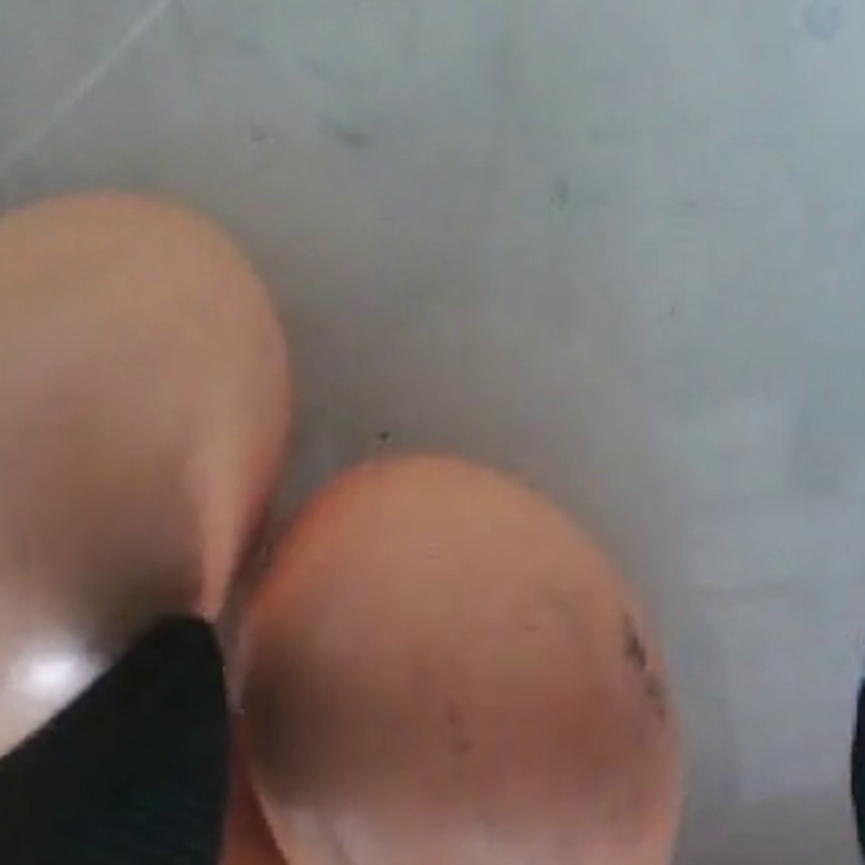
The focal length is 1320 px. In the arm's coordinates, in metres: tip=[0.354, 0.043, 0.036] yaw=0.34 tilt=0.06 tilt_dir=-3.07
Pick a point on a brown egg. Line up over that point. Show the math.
Brown egg: pixel (466, 758)
Going straight down, the gripper lands at: (535, 705)
Offset right in the image ≈ -0.006 m
Offset up in the image ≈ -0.002 m
Image right, in the arm's axes = (cos(yaw), sin(yaw)) = (cos(0.34), sin(0.34)) = (0.943, 0.333)
Image up, in the arm's axes = (-sin(yaw), cos(yaw)) = (-0.333, 0.943)
Move = offset right × image right + offset up × image up = -0.006 × (0.943, 0.333) + (-0.002) × (-0.333, 0.943) = (-0.005, -0.004) m
New position = tip + move = (0.354, 0.043) + (-0.005, -0.004) = (0.349, 0.039) m
Length of the move = √((-0.005)² + (-0.004)²) = 0.006 m
Lined up before moving (within 0.02 m)? 0.006 < 0.02, so yes
